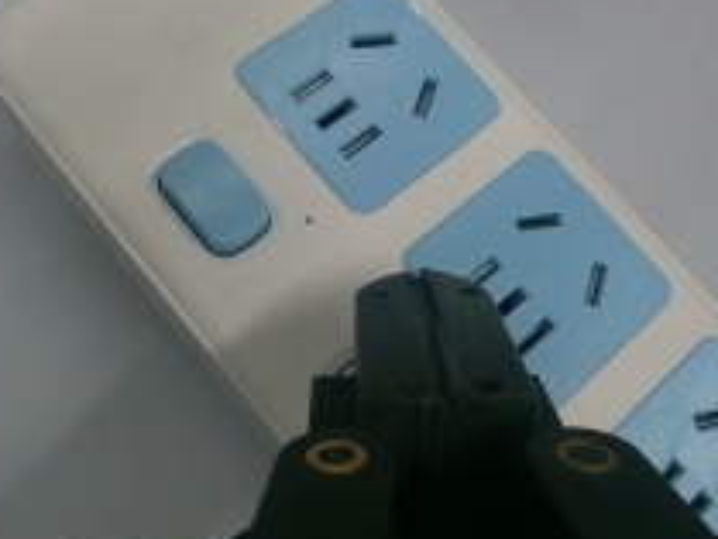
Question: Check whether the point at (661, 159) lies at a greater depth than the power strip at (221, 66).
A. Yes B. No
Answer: A.

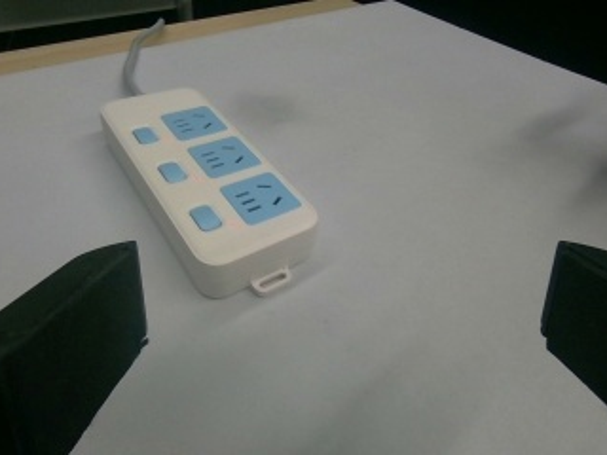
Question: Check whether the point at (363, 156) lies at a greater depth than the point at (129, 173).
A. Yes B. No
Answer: A.

